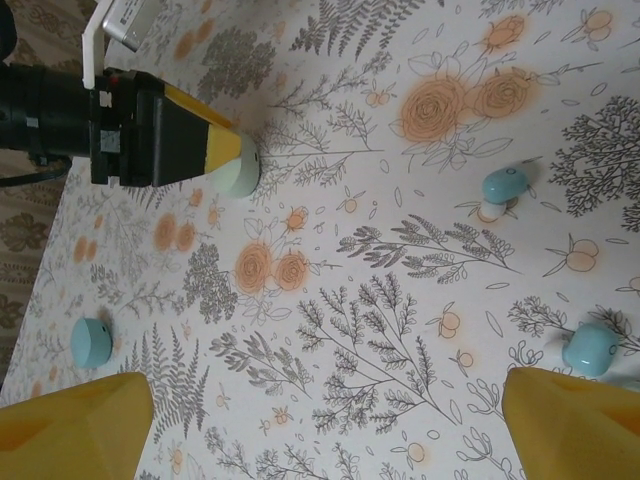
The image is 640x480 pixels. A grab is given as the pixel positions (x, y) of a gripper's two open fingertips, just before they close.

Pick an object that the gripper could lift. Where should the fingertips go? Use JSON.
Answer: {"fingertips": [[501, 157], [514, 225]]}

